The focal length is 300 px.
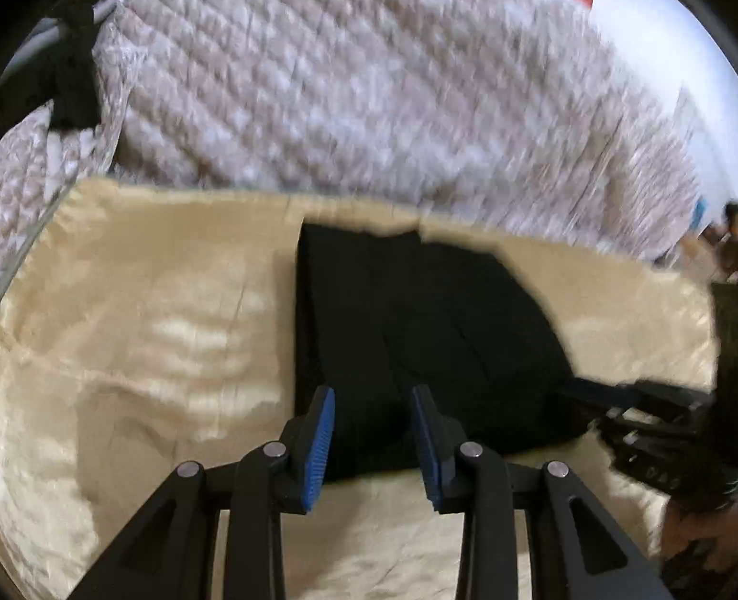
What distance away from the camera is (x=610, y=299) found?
314 mm

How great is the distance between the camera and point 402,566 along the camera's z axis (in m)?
0.10

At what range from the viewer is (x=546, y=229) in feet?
1.53

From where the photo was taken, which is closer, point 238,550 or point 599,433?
point 238,550

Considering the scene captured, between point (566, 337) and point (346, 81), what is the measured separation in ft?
1.26

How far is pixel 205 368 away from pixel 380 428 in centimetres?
11.5

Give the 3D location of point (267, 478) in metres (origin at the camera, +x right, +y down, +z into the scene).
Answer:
(-0.025, 0.043, 0.058)

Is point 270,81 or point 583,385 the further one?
point 270,81

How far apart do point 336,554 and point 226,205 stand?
32.2 cm

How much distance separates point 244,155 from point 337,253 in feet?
0.72

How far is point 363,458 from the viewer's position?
13.2 cm

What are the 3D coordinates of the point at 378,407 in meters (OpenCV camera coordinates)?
(0.005, 0.055, 0.143)

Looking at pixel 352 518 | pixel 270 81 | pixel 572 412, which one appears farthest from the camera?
pixel 270 81

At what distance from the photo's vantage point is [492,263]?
26.3 centimetres

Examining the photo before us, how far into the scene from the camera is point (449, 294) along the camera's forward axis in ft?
0.70

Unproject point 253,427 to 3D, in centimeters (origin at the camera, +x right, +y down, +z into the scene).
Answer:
(-6.5, 7.1, 14.5)

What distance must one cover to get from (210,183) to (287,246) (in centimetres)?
16.7

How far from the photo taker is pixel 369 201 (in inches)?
13.34

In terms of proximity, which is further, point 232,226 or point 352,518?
point 232,226

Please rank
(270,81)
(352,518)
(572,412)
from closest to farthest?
(352,518) < (572,412) < (270,81)

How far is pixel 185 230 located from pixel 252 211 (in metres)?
0.08

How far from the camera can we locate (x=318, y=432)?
8.1cm

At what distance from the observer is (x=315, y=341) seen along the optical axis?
0.16 m
